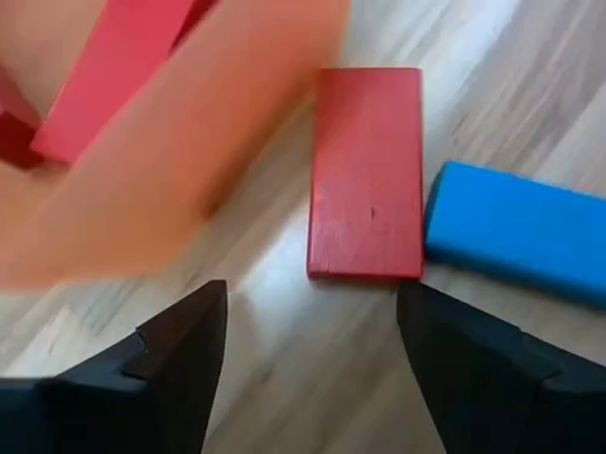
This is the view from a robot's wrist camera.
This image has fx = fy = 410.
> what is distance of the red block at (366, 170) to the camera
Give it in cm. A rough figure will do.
11 cm
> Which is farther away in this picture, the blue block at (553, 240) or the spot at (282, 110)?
the spot at (282, 110)
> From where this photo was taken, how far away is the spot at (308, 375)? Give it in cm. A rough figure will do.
11 cm
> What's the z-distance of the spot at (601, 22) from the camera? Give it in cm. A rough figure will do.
13 cm
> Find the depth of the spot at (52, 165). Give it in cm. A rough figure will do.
13 cm
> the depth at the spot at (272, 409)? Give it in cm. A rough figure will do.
11 cm
